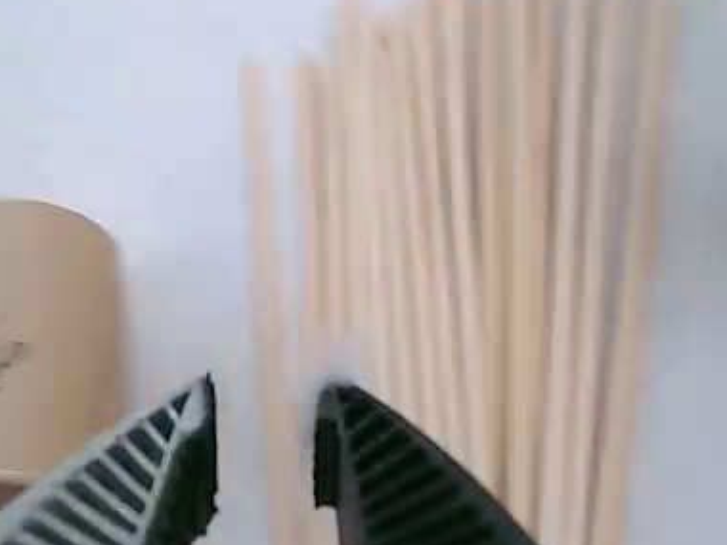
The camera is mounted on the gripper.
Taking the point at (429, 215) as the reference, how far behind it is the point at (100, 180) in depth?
2.3 in
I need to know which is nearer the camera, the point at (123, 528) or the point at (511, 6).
the point at (123, 528)
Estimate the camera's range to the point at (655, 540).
7.4 in
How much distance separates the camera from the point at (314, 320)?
9.4 in
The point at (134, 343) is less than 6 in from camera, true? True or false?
false
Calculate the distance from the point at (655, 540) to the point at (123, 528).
5.1 in
